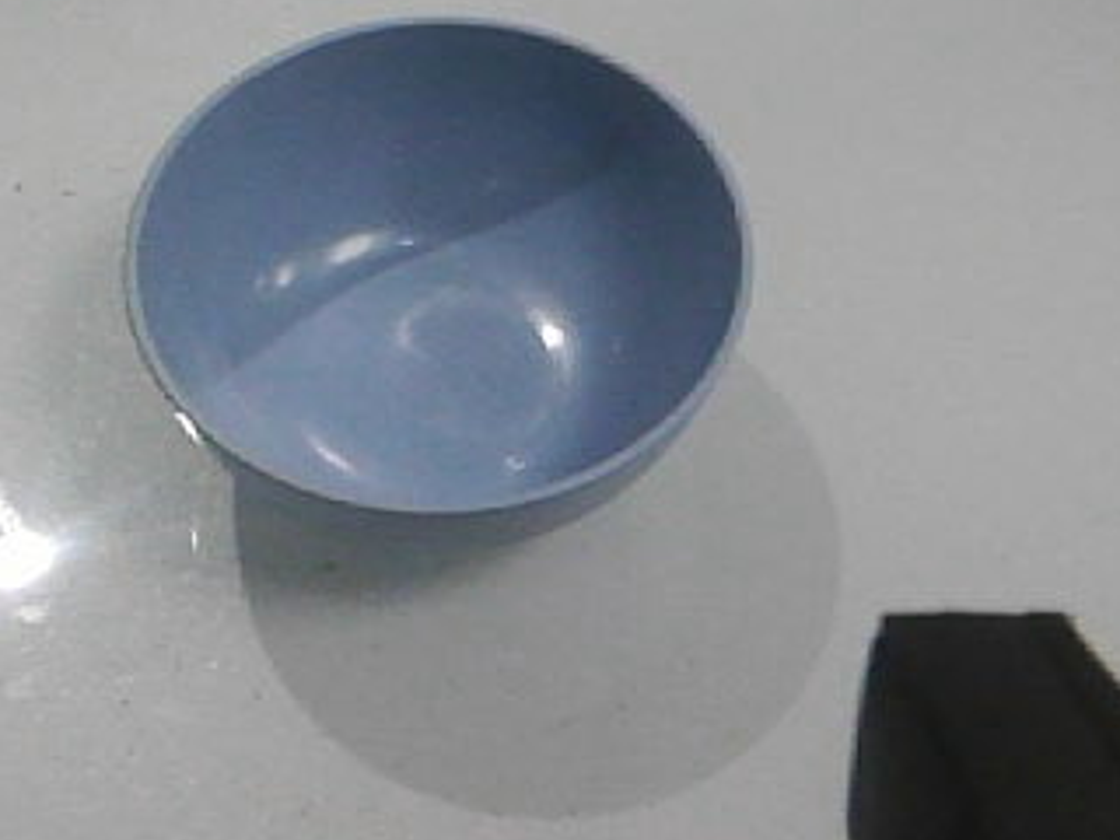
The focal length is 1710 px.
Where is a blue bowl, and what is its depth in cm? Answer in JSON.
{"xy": [439, 271], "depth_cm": 42.3}
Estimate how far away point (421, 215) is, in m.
0.425
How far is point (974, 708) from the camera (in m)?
0.095
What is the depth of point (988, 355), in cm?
41.0
